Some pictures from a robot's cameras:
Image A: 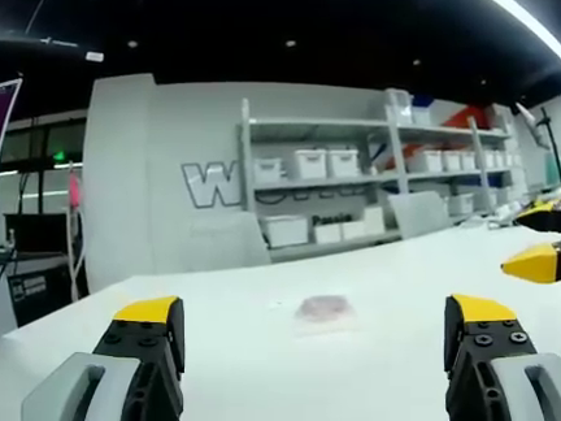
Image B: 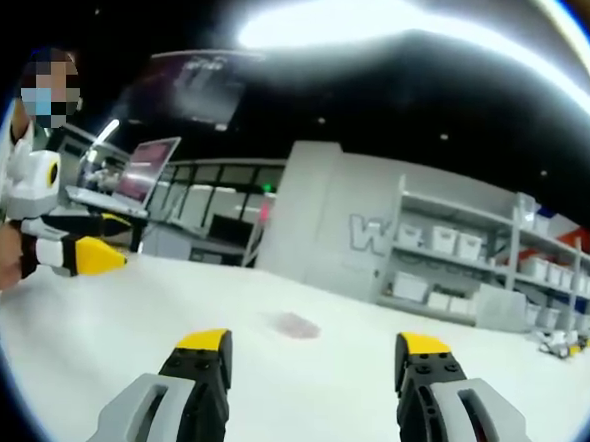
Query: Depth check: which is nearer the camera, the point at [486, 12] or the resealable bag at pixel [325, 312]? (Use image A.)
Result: The resealable bag at pixel [325, 312].
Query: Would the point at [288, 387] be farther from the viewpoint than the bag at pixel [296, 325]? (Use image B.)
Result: No.
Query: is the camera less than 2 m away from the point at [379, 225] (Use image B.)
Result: No.
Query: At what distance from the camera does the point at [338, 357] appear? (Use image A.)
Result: 0.26 m.
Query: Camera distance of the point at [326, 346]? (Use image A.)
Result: 0.30 m.
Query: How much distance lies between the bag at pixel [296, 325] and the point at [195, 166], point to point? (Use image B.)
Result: 5.37 m.
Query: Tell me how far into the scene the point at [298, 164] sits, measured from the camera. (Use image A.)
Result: 2.34 m.
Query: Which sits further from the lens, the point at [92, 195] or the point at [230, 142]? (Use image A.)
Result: The point at [230, 142].
